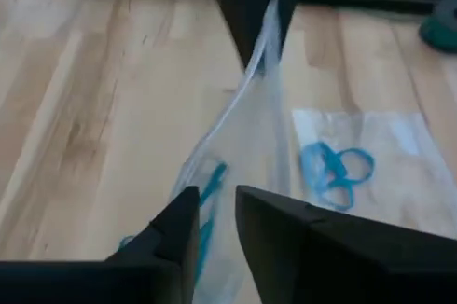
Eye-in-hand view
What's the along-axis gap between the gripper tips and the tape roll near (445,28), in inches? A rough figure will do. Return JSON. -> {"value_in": 12}
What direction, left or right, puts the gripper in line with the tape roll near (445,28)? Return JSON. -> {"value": "right"}
